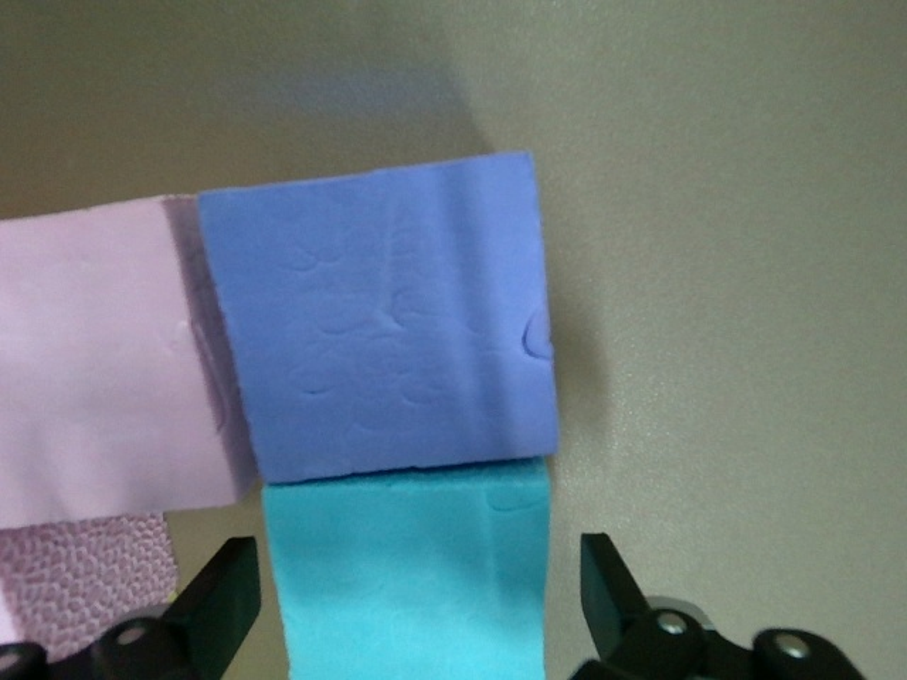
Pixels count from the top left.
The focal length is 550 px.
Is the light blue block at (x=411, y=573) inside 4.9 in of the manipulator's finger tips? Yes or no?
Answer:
Yes
